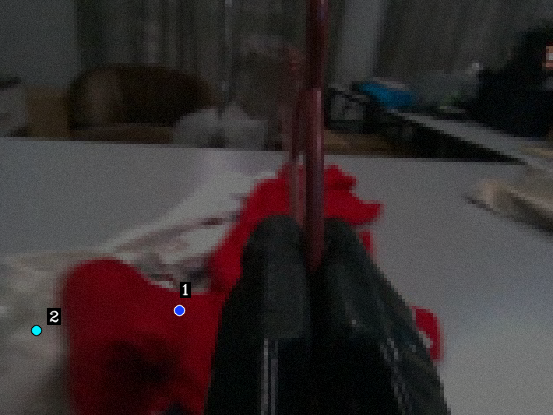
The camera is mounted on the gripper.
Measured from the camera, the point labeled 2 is 19.3 cm away.
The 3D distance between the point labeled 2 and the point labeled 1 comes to 7.4 cm.
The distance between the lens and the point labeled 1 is 20.1 cm.
